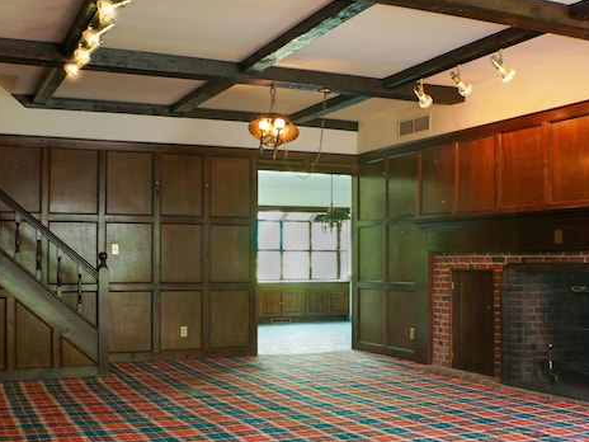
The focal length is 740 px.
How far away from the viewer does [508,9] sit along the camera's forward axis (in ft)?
16.5

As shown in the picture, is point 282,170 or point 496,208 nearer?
point 496,208

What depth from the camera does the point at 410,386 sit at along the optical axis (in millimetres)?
7157

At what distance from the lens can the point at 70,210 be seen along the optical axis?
8.80 meters

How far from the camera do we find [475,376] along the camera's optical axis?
770cm

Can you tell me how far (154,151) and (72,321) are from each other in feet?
8.21

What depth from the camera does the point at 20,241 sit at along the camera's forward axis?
27.6 ft

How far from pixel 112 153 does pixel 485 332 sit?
4.84 meters

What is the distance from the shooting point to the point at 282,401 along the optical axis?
635 cm

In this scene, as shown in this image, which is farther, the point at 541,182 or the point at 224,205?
the point at 224,205

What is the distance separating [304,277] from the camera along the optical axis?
15746mm

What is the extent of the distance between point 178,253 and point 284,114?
7.44 ft

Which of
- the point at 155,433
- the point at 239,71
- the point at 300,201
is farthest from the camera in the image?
the point at 300,201

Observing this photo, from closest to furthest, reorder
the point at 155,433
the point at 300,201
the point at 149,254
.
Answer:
the point at 155,433, the point at 149,254, the point at 300,201

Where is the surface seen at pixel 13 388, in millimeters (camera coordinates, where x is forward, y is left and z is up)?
(7066, 2677, -1590)

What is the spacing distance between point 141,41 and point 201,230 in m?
3.50

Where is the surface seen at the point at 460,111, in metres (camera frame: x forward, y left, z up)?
(8.14, -1.82, 1.21)

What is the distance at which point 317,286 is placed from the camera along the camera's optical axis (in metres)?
15.2

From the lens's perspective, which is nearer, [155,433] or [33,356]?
[155,433]

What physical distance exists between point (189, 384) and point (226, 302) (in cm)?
226

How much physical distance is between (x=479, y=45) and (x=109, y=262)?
5.06m

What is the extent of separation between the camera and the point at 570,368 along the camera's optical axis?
6.93 m

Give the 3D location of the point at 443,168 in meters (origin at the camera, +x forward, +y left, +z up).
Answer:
(8.41, -1.69, 0.60)
